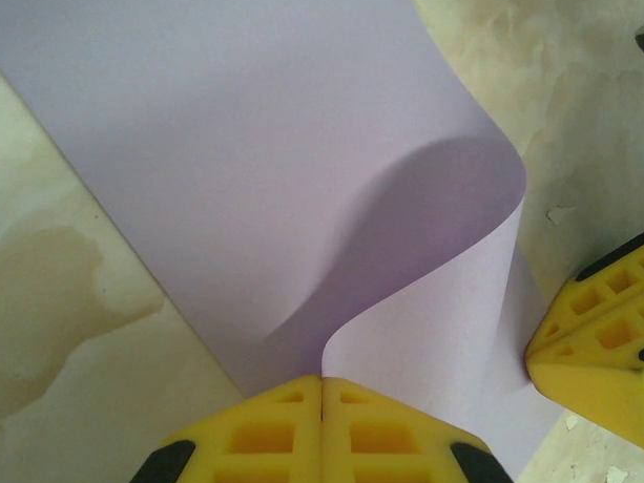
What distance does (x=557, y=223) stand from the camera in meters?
0.148

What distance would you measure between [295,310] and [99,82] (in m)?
0.065

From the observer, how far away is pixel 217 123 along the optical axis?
0.303 ft

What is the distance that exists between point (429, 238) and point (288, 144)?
5.0 centimetres

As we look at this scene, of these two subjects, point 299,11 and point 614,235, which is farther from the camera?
point 614,235

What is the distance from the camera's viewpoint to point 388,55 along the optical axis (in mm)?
113

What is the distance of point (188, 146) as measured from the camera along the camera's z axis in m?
0.090

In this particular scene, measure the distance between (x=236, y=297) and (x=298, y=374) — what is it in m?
0.025

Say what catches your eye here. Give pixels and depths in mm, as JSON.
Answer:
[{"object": "sheet", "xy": [251, 171], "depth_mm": 96}]

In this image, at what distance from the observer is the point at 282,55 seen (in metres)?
0.099

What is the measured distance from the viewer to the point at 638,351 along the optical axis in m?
0.108

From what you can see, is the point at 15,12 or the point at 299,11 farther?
the point at 299,11

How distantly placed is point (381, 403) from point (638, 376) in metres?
0.075

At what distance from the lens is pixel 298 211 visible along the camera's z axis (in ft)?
0.333

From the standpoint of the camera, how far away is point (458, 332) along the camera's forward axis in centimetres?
11.5

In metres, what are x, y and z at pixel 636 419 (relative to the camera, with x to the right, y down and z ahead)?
(0.086, 0.049, 0.112)

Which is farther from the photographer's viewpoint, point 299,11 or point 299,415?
point 299,11

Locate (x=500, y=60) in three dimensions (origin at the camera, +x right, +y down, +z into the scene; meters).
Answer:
(0.058, -0.059, 0.134)
